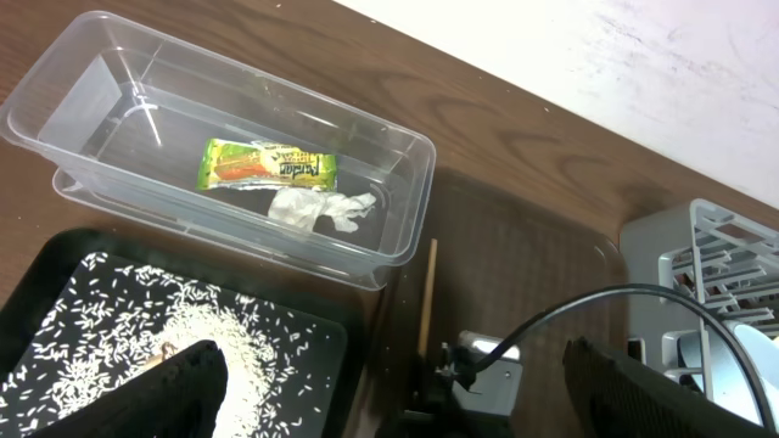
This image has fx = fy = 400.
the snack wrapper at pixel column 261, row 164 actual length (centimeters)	13
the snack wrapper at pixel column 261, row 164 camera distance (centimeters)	41
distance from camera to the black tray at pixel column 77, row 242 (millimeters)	345
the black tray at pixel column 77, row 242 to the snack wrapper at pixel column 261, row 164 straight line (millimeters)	174
